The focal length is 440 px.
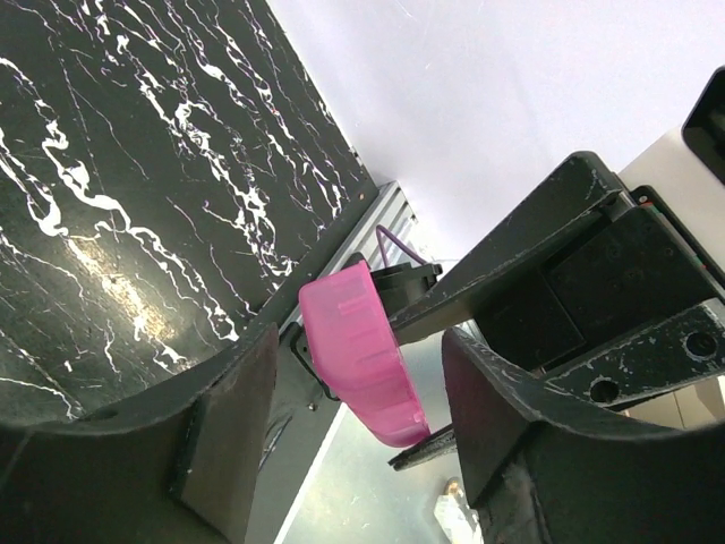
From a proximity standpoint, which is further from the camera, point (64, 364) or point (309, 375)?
point (309, 375)

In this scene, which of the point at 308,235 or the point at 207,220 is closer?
the point at 207,220

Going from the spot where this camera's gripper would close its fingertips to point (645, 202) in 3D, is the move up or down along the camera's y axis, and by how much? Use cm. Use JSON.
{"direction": "up", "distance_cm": 4.7}

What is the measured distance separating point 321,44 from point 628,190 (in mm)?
631

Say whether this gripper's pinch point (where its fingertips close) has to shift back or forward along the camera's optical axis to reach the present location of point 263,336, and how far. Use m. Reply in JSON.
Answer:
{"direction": "back", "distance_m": 0.022}

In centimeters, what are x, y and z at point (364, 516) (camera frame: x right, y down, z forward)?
(0.0, 29.2, 53.4)

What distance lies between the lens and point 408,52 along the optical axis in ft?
2.140

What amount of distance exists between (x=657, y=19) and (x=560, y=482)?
0.674 meters

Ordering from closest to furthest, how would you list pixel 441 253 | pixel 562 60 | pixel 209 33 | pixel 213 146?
pixel 213 146 < pixel 209 33 < pixel 562 60 < pixel 441 253

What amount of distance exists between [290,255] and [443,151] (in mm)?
346

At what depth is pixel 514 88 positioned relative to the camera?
0.636 meters

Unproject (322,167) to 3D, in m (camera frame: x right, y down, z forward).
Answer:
(-0.060, -0.155, 0.629)

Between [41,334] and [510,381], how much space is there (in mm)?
340

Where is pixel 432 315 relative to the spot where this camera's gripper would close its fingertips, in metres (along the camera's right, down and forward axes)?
(0.030, -0.003, 0.034)

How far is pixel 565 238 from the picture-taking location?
0.571ft

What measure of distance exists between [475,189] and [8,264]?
2.119ft

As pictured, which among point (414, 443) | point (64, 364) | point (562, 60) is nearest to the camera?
point (414, 443)

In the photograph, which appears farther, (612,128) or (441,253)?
(441,253)

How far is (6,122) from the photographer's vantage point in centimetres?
32.3

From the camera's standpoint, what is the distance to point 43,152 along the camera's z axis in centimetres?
33.9

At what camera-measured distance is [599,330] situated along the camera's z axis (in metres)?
0.174

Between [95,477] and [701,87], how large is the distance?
743mm

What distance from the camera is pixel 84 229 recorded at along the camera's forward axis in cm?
35.0

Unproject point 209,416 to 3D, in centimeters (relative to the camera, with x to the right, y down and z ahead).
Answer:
(-2.8, 2.6, 8.0)

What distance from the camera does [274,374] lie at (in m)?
0.139

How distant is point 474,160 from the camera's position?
72.4 cm

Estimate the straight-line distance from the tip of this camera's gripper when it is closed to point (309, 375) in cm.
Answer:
37.7
